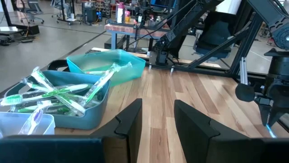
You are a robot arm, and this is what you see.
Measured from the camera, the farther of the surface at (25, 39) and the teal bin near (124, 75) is the surface at (25, 39).
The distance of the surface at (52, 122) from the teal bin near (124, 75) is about 31.9 cm.
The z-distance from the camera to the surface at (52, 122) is 27.7 cm.
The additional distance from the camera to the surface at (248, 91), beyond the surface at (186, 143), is 34.3 cm.
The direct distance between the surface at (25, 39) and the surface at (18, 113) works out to 438.9 cm.
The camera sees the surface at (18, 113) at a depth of 27.2 cm.
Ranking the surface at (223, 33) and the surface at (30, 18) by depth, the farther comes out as the surface at (30, 18).
